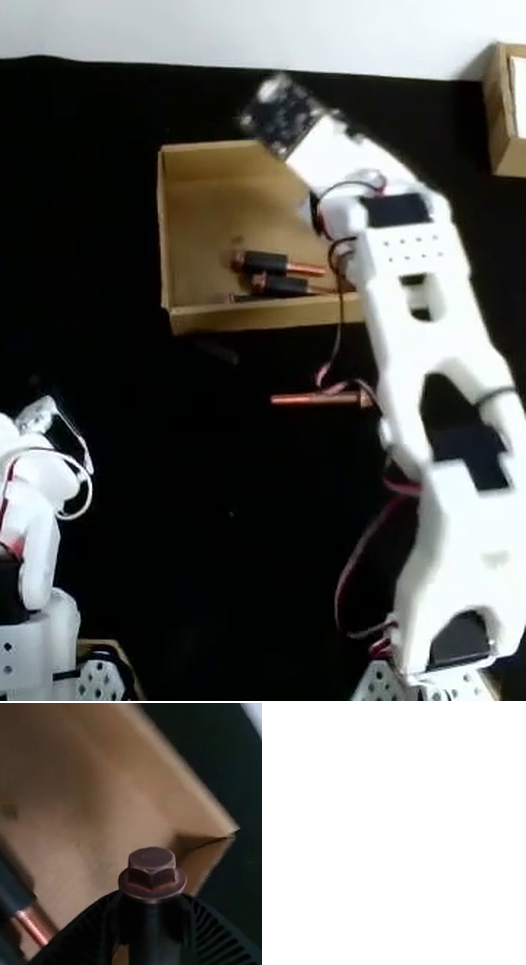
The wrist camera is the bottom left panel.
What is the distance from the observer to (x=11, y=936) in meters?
0.19

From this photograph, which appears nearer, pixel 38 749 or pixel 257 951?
pixel 257 951

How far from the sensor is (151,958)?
124 mm

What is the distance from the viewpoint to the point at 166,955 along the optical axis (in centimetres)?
12.4

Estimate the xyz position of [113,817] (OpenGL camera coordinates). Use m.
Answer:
(-0.011, 0.011, -0.224)

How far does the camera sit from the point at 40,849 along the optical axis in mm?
202

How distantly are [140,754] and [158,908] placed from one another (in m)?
0.11

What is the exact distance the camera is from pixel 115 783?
22.6cm

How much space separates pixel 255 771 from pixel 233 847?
0.233 feet

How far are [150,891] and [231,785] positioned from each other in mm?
182

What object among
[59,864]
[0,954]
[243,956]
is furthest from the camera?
[59,864]

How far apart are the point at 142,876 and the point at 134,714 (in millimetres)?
111

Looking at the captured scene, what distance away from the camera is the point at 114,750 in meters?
0.21

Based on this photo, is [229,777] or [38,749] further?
[229,777]

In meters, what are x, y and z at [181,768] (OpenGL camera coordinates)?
(0.029, 0.038, -0.201)

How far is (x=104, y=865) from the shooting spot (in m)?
0.22

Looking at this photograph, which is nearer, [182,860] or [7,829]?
[7,829]

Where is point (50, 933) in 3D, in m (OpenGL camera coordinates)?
(-0.042, -0.052, -0.190)

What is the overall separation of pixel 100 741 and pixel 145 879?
0.404ft

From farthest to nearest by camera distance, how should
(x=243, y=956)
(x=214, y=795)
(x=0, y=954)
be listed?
(x=214, y=795) > (x=0, y=954) > (x=243, y=956)

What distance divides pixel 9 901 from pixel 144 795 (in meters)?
0.10

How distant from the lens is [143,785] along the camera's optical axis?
22.2cm

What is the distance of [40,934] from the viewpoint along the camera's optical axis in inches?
7.36
